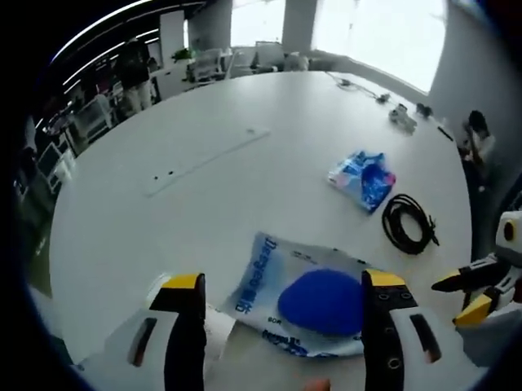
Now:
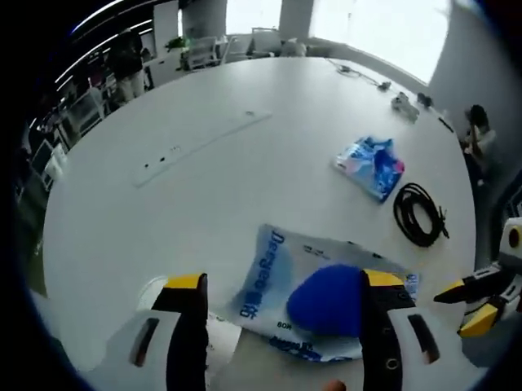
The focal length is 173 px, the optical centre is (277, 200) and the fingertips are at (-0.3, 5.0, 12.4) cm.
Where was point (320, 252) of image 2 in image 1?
[308, 258]
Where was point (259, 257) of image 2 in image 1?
[254, 259]
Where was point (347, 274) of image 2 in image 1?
[335, 277]
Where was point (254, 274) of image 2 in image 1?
[250, 273]
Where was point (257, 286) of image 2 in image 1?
[251, 284]
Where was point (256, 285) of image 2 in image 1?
[250, 284]
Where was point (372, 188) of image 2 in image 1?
[361, 200]
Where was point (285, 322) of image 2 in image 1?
[275, 318]
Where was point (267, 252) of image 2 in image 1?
[260, 256]
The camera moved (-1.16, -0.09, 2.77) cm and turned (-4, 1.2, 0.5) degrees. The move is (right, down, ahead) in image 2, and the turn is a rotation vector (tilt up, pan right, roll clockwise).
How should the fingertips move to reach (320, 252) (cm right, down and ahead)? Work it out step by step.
In image 1: (308, 258)
Lens distortion: small
With the camera's turn undone = (308, 258) rotated by (4, -1.2, -0.5) degrees = (304, 244)
Disparity in x = 304 - 320 = -16 px
Pixels from centre = 304 - 277 = 27 px
Depth = (focal length × move right - pixels from centre × move ahead) / disparity = (173 × (-1.16) - 27 × 2.77) / (-16) = (-200.68 - 74.79) / (-16) = -275.47 / (-16) = 17.2 cm
Right of the camera ≈ 4.4 cm
Down from the camera ≈ 5.5 cm
Offset = (right, down, depth) - fingertips = (4.4, 5.5, 17.2) - (-0.3, 5.0, 12.4) = (4.7, 0.5, 4.8) cm
Between the fingers? no
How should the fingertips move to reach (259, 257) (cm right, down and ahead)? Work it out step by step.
In image 1: (254, 259)
Lens distortion: too large to triangulate
Depth ≈ 14.8 cm
Right of the camera = (x - centre x) × depth / focal length = (259 - 277) × 14.8 / 173 = -1.5 cm
Down from the camera = (y - centre y) × depth / focal length = (257 - 200) × 14.8 / 173 = 4.9 cm
Offset = (right, down, depth) - fingertips = (-1.5, 4.9, 14.8) - (-0.3, 5.0, 12.4) = (-1.2, -0.1, 2.4) cm
Between the fingers? no
